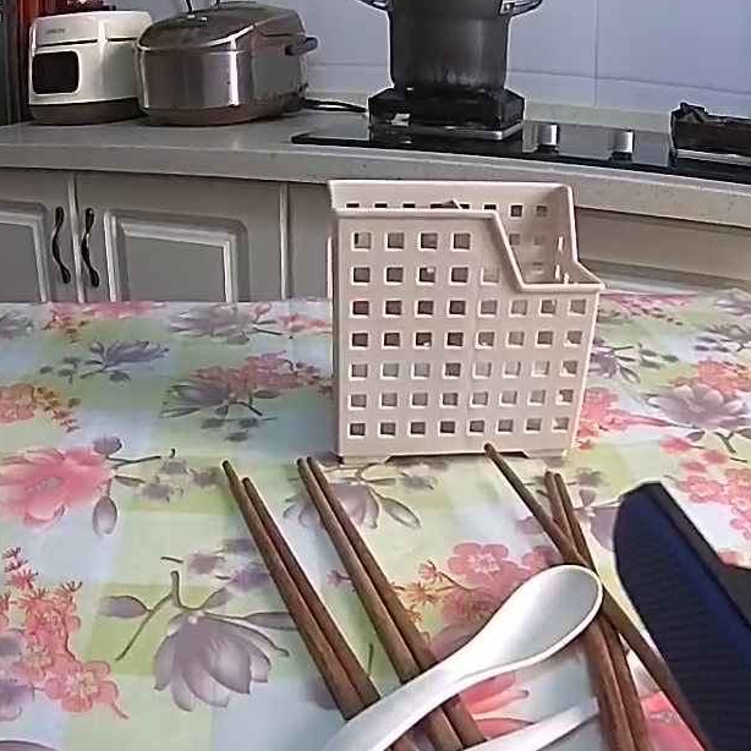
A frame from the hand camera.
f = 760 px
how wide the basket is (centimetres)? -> ~14.3 cm
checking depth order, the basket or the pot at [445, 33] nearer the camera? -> The basket
